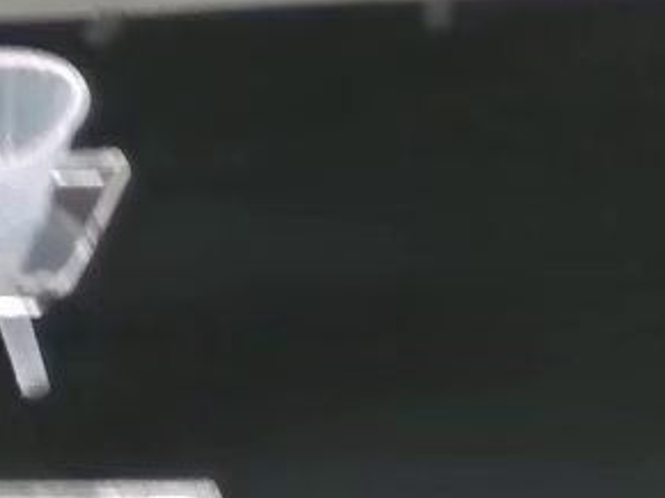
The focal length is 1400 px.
> Estimate the camera's range to the spot at (443,469). Reply in plain English.
It's 0.626 meters away.
> Not the pixel distance, the real one: how far is the spot at (551,317) from the spot at (166,104)? Reply in plain English.
Roughly 0.341 meters in a straight line.
> Give me the depth of the spot at (306,366). Reply in plain English.
0.694 meters from the camera.
> Which one is closer up, the spot at (551,317) or the spot at (166,104)? Reply in plain English.
It's the spot at (551,317).
> Report the depth value at the spot at (540,265). Reply in plain English.
Roughly 0.734 meters.
> Tell me if the spot at (627,407) is farther away than the spot at (122,265).
No
> Can you estimate how far the spot at (122,265) is from the spot at (306,366)? Reply in plain English.
That's roughly 0.145 meters.
